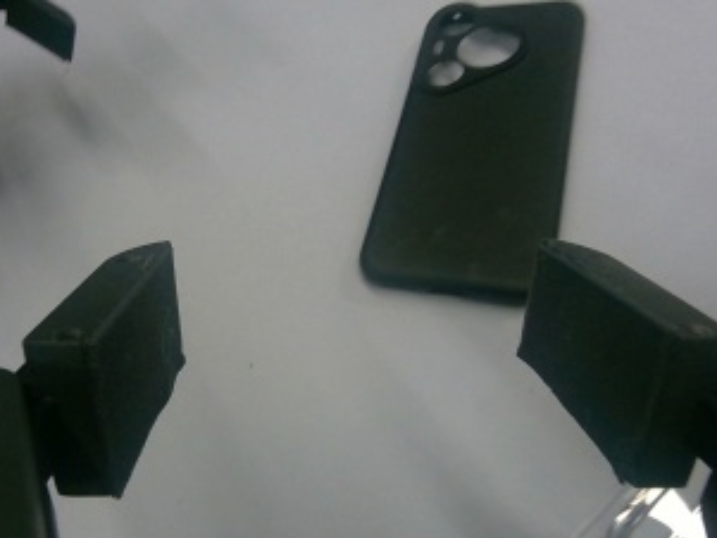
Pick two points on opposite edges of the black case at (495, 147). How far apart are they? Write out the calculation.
True span ≈ 7.6 cm
Edges: (396, 130), (566, 159)
Span in the image = sqrt((566 - 396)^2 + (159 - 130)^2) = 172 px
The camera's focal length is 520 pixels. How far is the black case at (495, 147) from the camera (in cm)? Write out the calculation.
Distance from the camera = focal length * true span / span in the image = 520 * 7.6 / 172 = 23.0 cm
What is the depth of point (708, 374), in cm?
7.1
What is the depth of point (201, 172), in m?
0.291
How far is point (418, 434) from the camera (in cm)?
19.0
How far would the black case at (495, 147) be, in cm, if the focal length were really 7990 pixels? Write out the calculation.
Distance from the camera = focal length * true span / span in the image = 7990 * 7.6 / 172 = 353.0 cm
